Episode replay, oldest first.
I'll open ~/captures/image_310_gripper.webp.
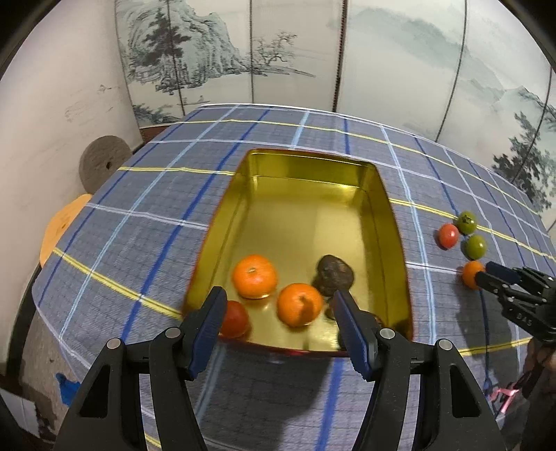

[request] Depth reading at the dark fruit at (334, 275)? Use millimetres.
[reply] about 176 mm
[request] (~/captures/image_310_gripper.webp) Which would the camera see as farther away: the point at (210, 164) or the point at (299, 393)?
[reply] the point at (210, 164)
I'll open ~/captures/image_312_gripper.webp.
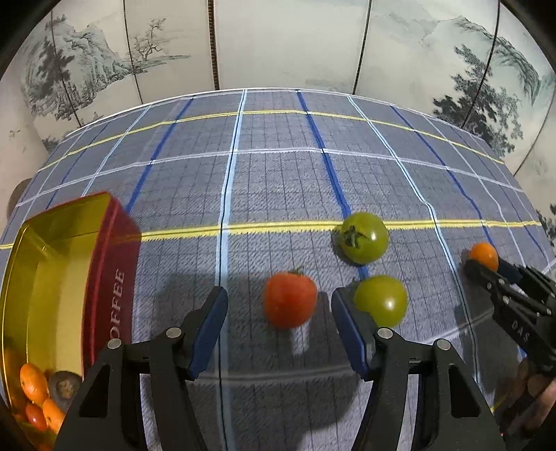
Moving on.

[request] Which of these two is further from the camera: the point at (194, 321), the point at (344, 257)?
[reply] the point at (344, 257)
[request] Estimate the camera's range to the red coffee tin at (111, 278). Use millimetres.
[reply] about 106 mm
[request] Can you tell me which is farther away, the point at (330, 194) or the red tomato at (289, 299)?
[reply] the point at (330, 194)
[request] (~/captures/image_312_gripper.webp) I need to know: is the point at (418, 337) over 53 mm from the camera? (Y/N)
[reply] Y
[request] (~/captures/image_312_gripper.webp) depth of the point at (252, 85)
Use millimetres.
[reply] about 612 mm
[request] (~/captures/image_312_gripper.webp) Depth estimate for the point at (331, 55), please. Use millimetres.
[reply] about 512 mm
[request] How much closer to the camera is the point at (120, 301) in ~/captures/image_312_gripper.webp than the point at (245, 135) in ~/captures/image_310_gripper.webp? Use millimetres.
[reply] 291 mm
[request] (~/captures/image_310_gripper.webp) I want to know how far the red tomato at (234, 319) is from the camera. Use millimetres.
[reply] about 156 mm
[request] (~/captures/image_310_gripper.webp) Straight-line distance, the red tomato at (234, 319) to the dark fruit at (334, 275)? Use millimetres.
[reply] about 91 mm
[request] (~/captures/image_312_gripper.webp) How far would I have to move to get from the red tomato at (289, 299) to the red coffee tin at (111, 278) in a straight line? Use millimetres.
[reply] about 116 mm
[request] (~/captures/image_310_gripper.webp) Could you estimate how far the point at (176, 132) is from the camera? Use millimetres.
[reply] about 436 mm
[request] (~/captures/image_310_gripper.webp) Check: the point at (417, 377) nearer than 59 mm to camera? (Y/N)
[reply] N
